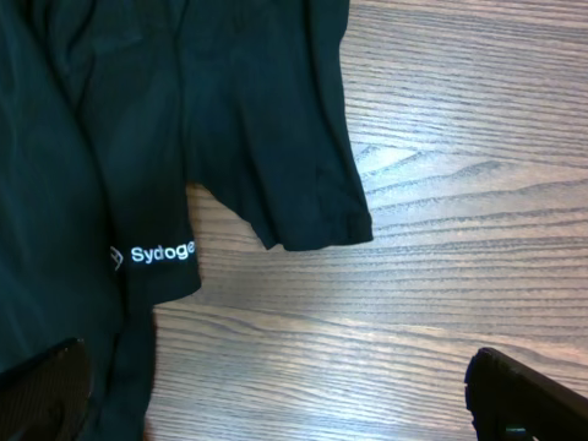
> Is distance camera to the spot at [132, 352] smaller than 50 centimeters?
Yes
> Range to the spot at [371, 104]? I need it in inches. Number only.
10.5
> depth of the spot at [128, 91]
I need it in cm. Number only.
24.4
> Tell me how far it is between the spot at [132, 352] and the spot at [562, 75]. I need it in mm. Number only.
339
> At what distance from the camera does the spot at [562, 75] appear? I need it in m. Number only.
0.266
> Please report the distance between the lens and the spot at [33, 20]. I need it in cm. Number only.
23.1
